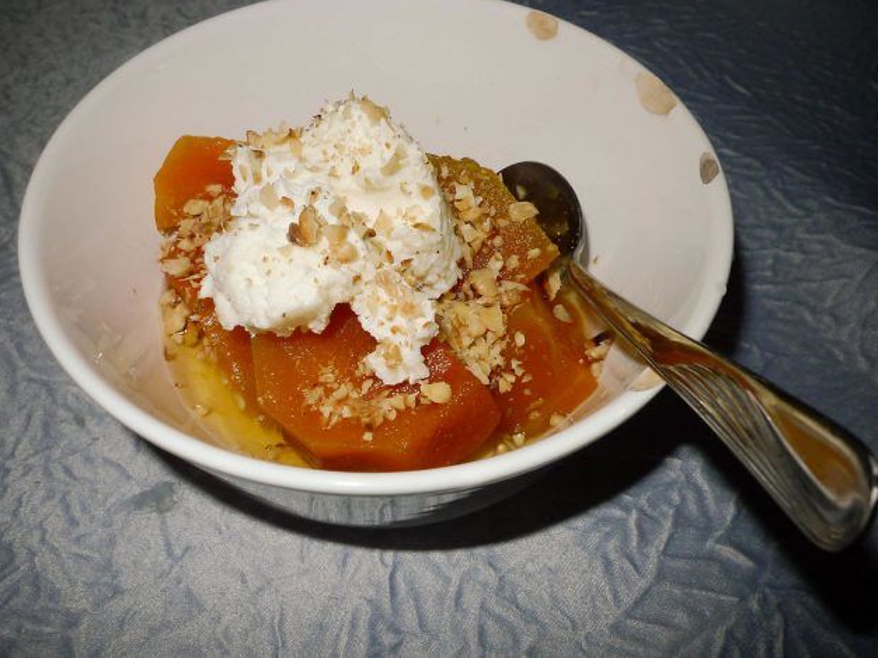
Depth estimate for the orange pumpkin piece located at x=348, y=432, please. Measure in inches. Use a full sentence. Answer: From the viewpoint of this photo, the orange pumpkin piece located at x=348, y=432 is 8.5 in away.
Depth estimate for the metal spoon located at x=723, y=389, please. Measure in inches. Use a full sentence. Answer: From the viewpoint of this photo, the metal spoon located at x=723, y=389 is 7.6 in away.
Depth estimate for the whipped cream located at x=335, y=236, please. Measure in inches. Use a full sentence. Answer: From the viewpoint of this photo, the whipped cream located at x=335, y=236 is 8.7 in away.
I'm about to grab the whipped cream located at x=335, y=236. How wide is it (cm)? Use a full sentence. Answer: The whipped cream located at x=335, y=236 is approximately 5.8 cm in width.
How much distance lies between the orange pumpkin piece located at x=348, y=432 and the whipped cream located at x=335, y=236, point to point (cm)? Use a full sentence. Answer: The 3D distance between the orange pumpkin piece located at x=348, y=432 and the whipped cream located at x=335, y=236 comes to 4.2 cm.
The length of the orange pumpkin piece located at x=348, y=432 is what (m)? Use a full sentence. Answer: In the real world, the longest dimension of the orange pumpkin piece located at x=348, y=432 is about 0.051 m.
